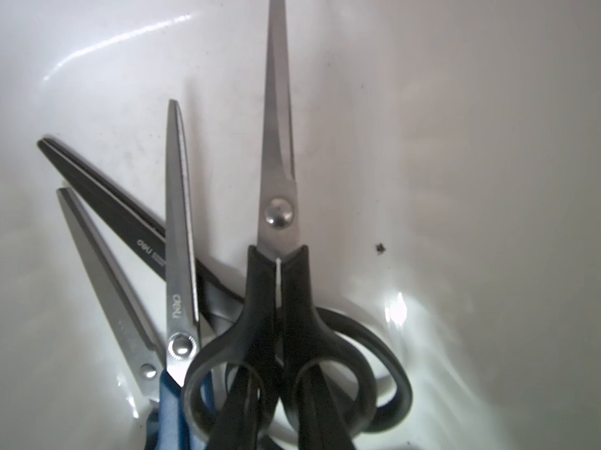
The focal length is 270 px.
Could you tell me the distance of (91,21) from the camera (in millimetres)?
87

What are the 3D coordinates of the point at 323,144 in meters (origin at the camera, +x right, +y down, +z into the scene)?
(0.008, -0.028, 0.103)

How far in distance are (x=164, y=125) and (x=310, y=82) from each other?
56mm

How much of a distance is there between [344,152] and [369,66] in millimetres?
28

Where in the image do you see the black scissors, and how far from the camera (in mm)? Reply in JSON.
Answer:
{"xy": [277, 215], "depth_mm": 86}

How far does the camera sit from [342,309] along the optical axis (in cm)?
12.0

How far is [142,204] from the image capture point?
0.341ft

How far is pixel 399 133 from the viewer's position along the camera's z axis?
0.339 ft

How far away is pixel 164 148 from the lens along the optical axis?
0.326 ft

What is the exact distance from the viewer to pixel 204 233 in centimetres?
10.8

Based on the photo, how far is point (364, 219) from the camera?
11.1cm

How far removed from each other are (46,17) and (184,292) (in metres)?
0.105

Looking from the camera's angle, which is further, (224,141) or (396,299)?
(396,299)

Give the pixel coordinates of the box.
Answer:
(473, 103)

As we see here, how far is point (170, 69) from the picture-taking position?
0.093 m

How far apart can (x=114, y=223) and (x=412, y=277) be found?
12.2 cm

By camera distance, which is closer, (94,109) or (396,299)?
(94,109)

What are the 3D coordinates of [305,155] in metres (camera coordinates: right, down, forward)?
(0.001, -0.025, 0.103)
